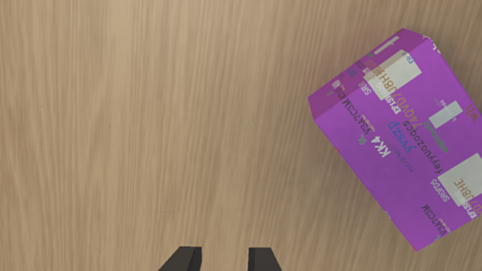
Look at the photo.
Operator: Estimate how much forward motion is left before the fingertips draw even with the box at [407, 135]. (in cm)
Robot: The box at [407, 135] is 12.7 centimetres ahead.
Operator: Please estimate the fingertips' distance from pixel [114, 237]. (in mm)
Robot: The fingertips are 243 millimetres from pixel [114, 237].
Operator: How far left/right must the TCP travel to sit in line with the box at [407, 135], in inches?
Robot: 3.6 inches to the right to line up with the box at [407, 135].
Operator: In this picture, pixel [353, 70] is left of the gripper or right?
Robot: Right, I think.
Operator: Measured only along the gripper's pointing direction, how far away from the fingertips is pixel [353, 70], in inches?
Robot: It's 6.5 inches.
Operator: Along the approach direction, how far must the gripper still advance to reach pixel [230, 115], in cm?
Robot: I'd say 18.4 centimetres.
